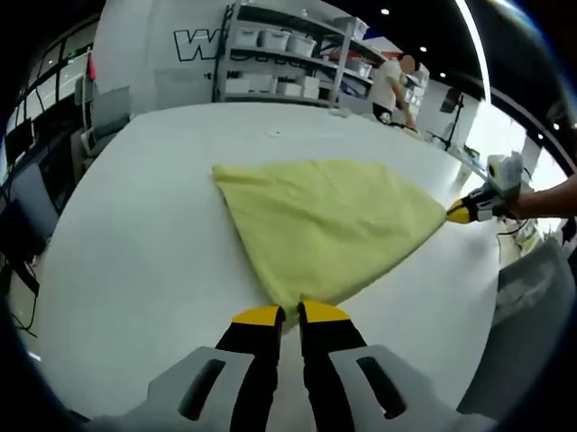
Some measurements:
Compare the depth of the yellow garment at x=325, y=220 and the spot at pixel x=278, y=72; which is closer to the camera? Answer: The closer one is the yellow garment at x=325, y=220.
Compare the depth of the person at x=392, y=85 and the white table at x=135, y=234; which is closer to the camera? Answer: The closer one is the white table.
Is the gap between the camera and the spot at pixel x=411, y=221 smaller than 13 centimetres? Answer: No.
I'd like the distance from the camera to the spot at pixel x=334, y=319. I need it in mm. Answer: 85 millimetres.
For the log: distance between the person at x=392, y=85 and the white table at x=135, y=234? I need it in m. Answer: That's roughly 1.978 metres.
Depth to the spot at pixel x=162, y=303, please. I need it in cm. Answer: 11.3 centimetres or so.
